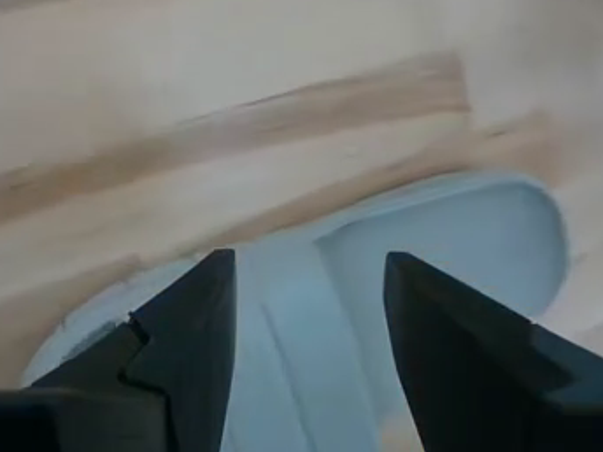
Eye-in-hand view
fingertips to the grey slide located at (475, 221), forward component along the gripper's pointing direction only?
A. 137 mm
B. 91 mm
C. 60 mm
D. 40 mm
A. 137 mm
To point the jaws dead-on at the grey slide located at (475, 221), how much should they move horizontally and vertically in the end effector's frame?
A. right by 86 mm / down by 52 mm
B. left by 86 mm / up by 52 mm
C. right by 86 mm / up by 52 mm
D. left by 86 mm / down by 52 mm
A. right by 86 mm / down by 52 mm
